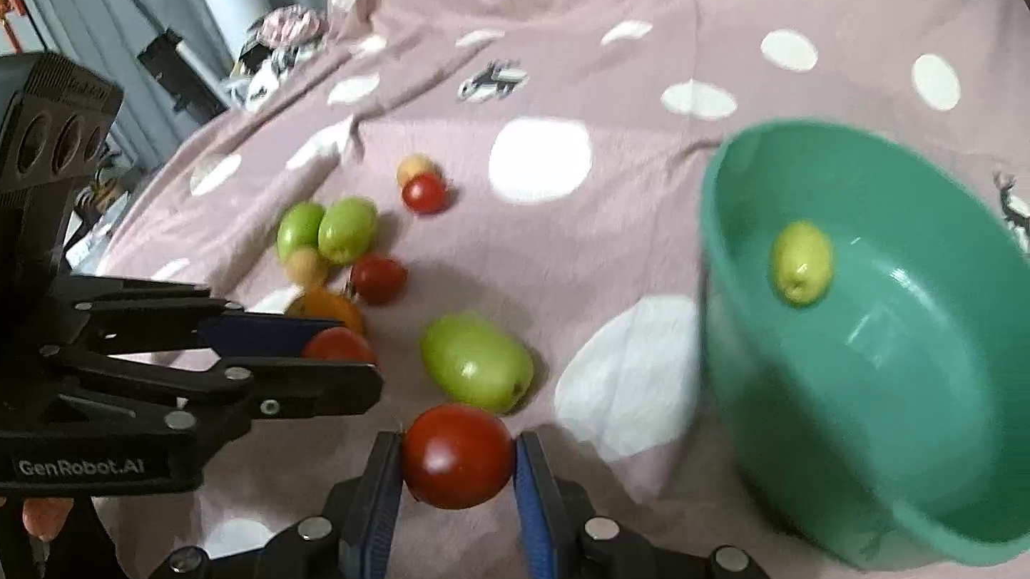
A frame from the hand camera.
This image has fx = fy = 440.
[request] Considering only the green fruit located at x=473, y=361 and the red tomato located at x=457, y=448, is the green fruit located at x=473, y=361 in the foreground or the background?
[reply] the background
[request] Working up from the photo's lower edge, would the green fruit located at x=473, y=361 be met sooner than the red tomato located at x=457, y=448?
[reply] no
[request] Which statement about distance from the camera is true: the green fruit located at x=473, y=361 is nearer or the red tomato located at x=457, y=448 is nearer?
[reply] the red tomato is nearer
